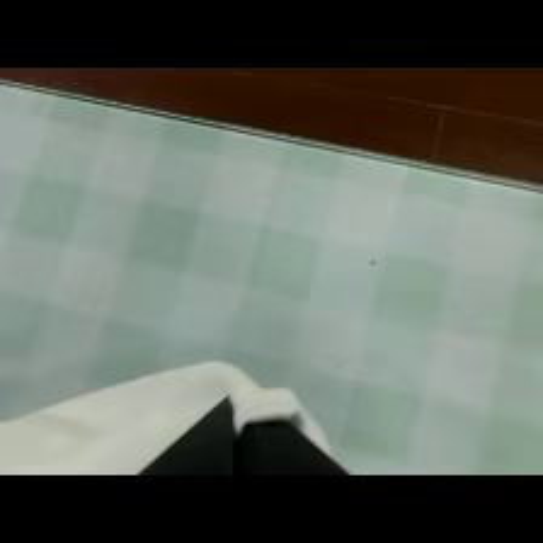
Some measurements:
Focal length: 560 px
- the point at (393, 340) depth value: 323 mm
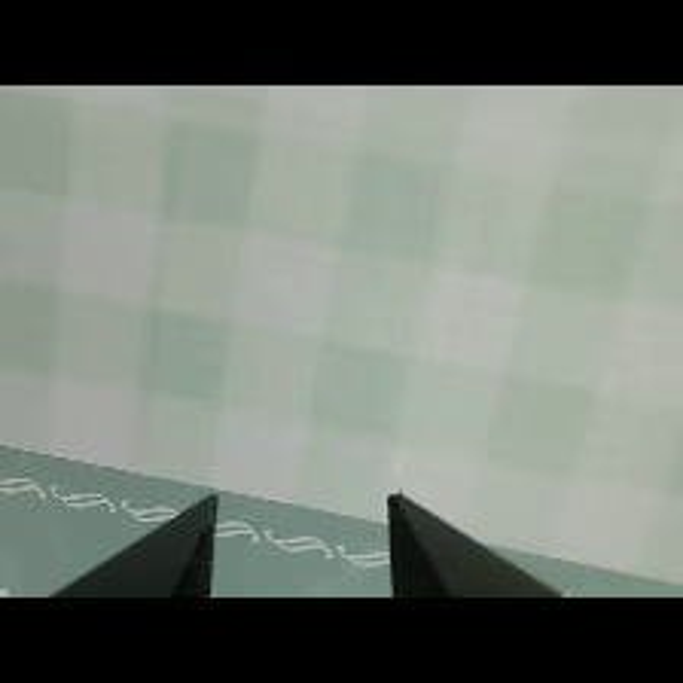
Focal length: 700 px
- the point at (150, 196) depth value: 300 mm
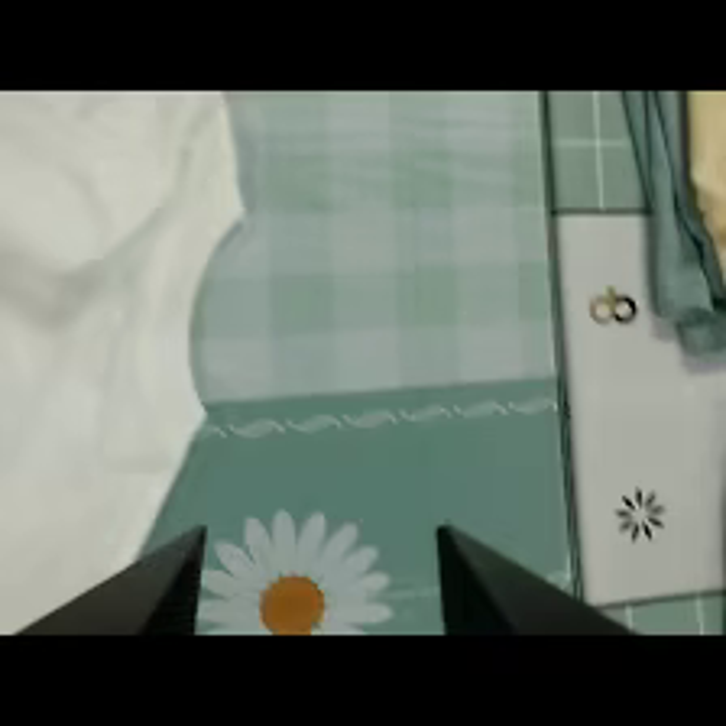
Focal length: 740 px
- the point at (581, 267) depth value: 496 mm
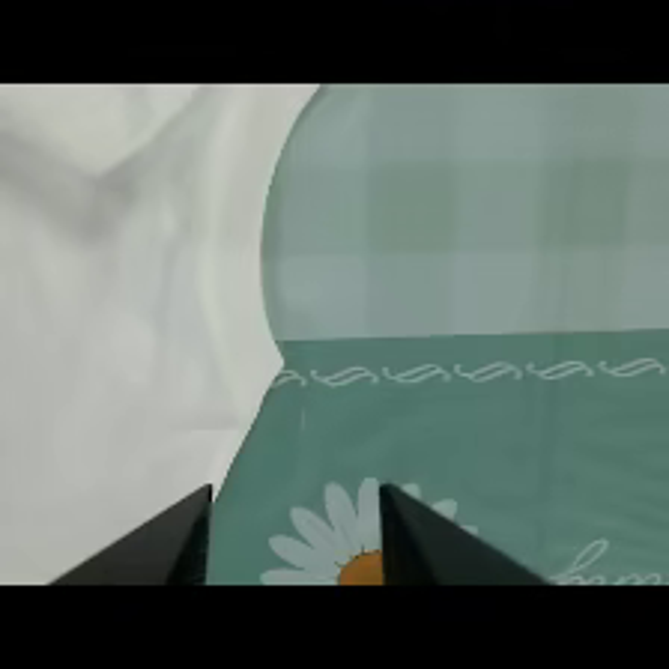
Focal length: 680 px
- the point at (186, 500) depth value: 181 mm
